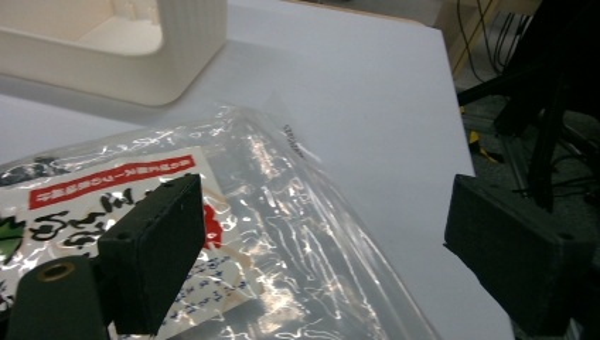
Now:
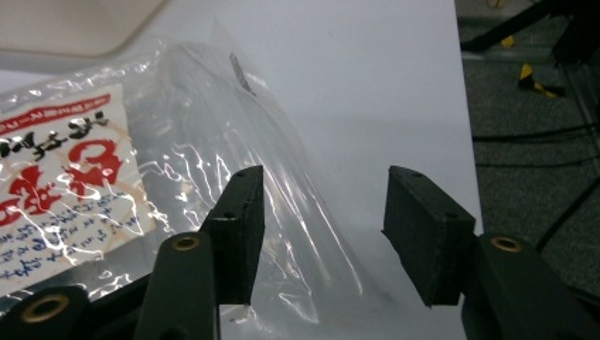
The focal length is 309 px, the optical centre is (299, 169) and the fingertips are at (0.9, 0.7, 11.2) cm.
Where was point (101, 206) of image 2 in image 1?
[211, 268]
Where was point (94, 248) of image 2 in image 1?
[212, 308]
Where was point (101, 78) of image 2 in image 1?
[179, 138]
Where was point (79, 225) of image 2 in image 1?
[195, 286]
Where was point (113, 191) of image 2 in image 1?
[220, 255]
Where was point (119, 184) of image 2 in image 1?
[225, 249]
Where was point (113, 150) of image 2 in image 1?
[213, 215]
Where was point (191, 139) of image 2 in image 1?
[277, 210]
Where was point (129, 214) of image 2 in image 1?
[239, 278]
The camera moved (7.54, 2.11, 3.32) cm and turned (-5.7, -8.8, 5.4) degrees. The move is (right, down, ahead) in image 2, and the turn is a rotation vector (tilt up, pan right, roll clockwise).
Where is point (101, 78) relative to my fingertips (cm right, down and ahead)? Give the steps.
In image 1: (179, 138)
Lens distortion: small
With the camera's turn undone = (179, 138) rotated by (5.7, 8.8, -5.4) degrees = (226, 118)
Parallax in x = 226 - 101 = 125 px
Pixels from centre = 226 - 299 = -73 px
Depth = (focal length × move right - pixels from centre × move ahead) / parallax = (309 × 7.54 - (-73) × 3.32) / 125 = (2329.86 - (-242.36)) / 125 = 2572.22 / 125 = 20.6 cm
Right of the camera ≈ -13.4 cm
Down from the camera ≈ -6.1 cm
From the fingertips = (right, down, depth) - fingertips = (-13.4, -6.1, 20.6) - (0.9, 0.7, 11.2) = (-14.3, -6.8, 9.4) cm
If I closed now, would that point be between the fingertips? no
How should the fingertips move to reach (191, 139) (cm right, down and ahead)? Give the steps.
In image 1: (277, 210)
Lens distortion: small
With the camera's turn undone = (277, 210) rotated by (5.7, 8.8, -5.4) degrees = (327, 179)
Parallax in x = 327 - 191 = 136 px
Pixels from centre = 327 - 299 = 28 px
Depth = (focal length × move right - pixels from centre × move ahead) / parallax = (309 × 7.54 - 28 × 3.32) / 136 = (2329.86 - 92.96) / 136 = 2236.9 / 136 = 16.4 cm
Right of the camera = (x - centre x) × depth / focal length = (191 - 299) × 16.4 / 309 = -5.7 cm
Down from the camera = (y - centre y) × depth / focal length = (139 - 169) × 16.4 / 309 = -1.6 cm
From the fingertips = (right, down, depth) - fingertips = (-5.7, -1.6, 16.4) - (0.9, 0.7, 11.2) = (-6.6, -2.3, 5.2) cm
If I closed now, would that point be between the fingertips? no
